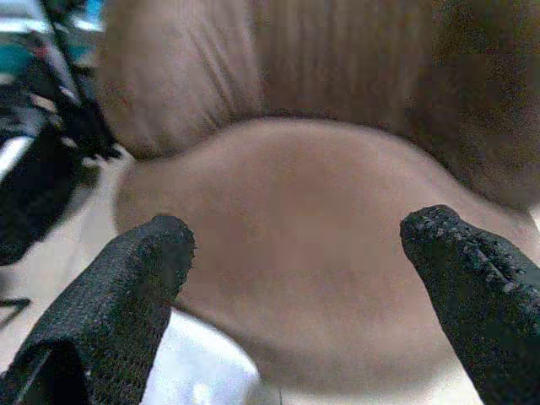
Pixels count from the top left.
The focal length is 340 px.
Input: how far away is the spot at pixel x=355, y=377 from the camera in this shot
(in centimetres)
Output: The depth is 51.5 cm.
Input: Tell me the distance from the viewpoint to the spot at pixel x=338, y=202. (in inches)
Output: The depth is 22.4 in.
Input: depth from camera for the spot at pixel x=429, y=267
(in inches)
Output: 3.6 in.
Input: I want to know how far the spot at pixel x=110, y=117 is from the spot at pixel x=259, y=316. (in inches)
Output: Roughly 17.3 in in a straight line.
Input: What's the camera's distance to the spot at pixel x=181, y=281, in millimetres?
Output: About 99 mm from the camera.
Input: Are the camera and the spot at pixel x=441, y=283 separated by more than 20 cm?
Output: no
